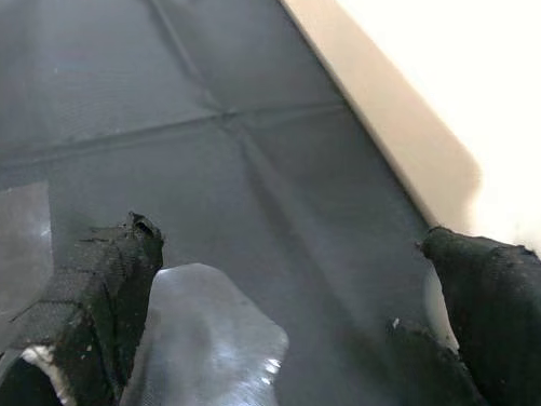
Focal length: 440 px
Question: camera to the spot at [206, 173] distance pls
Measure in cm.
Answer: ~20.3 centimetres

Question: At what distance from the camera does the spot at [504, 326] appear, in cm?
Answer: ~7.6 centimetres

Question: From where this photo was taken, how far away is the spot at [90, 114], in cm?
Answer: ~22.2 centimetres

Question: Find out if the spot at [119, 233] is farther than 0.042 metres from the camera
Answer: yes

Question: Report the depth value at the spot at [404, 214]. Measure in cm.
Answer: ~19.3 centimetres

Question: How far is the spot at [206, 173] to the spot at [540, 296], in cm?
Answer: ~15.4 centimetres

